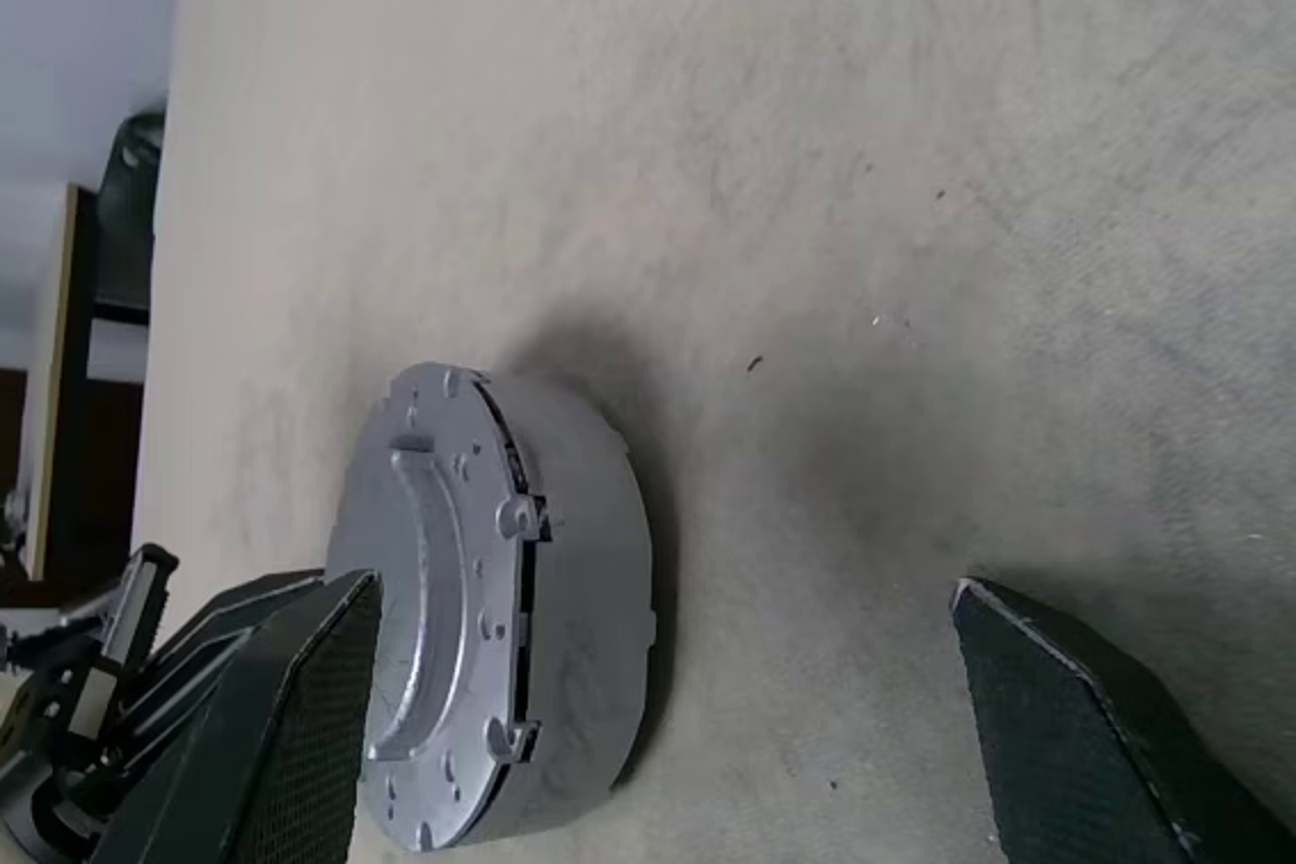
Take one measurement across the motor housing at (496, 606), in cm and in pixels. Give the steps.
Physical size ≈ 7.4 cm
Opposite edges: (460, 369), (531, 833)
Size in the image = √((531 − 460)² + (833 − 369)²) = 469 px
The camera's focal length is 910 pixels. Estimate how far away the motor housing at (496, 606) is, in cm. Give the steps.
Depth = focal length × physical size / size in the image = 910 × 7.4 / 469 = 14.4 cm
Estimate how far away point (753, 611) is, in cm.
12.7
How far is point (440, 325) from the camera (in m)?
0.224
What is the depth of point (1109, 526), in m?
0.089
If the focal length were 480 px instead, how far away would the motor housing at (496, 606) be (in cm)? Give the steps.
Depth = focal length × physical size / size in the image = 480 × 7.4 / 469 = 7.6 cm
